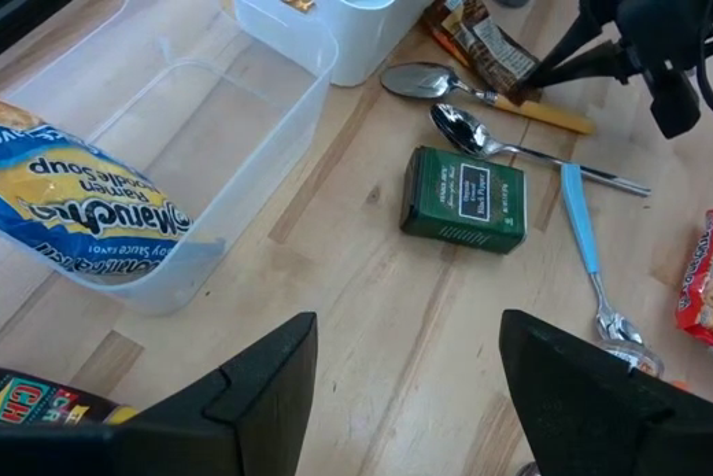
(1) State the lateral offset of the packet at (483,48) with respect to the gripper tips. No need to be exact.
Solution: Right by 3 inches.
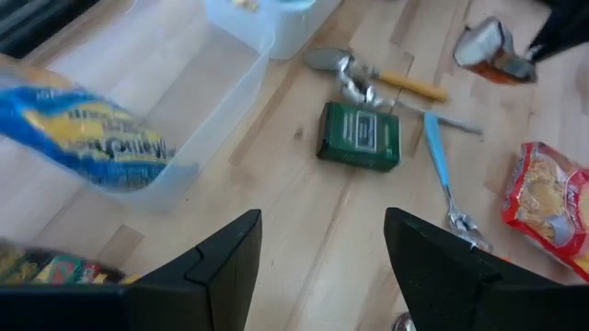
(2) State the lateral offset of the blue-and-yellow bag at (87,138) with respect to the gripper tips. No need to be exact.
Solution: Left by 6 inches.
